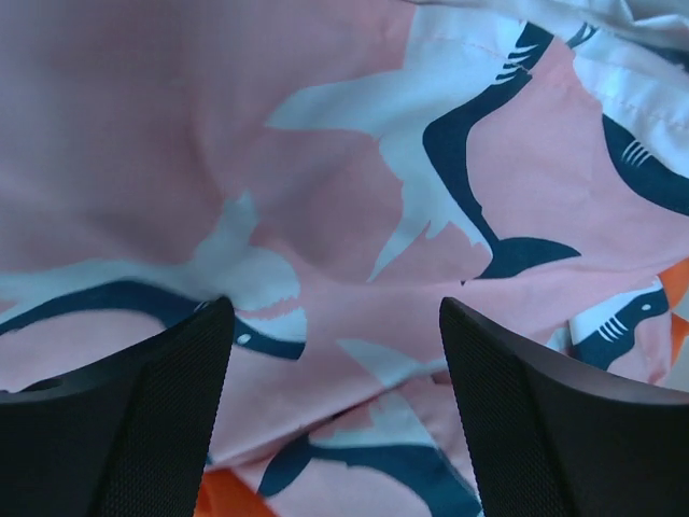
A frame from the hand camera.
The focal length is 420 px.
**What left-right shift would put the TCP in line with the orange garment near column 226, row 495?
1) left 4.3cm
2) right 4.3cm**
1

**The pink patterned garment near column 338, row 166: nearer than 4cm to the end effector's fingertips?
1) Yes
2) No**
2

